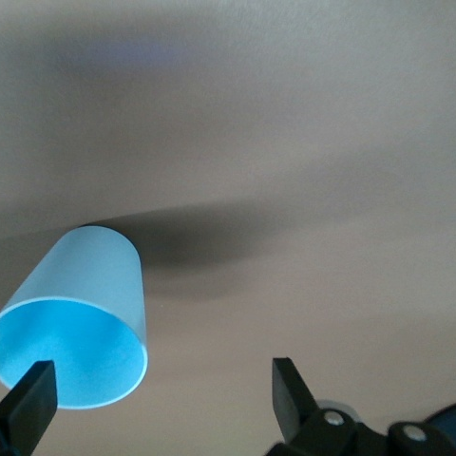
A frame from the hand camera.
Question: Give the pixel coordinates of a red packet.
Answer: Not in frame

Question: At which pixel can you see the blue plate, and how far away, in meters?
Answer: Not in view

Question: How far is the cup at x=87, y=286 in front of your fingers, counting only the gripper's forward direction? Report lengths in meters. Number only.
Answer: 0.012

